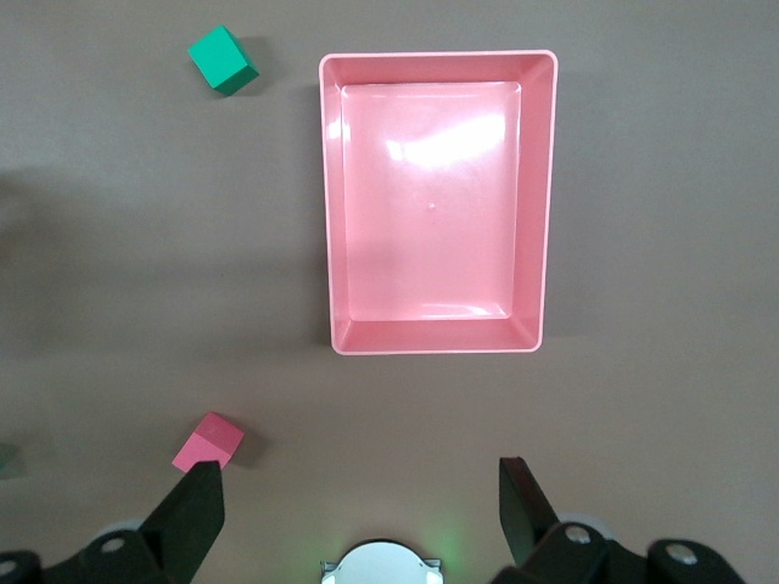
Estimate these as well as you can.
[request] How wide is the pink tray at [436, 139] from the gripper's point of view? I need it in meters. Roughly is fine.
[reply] 0.24 m
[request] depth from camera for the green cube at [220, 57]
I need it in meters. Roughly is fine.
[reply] 0.52 m
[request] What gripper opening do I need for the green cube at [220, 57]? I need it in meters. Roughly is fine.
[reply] 0.05 m
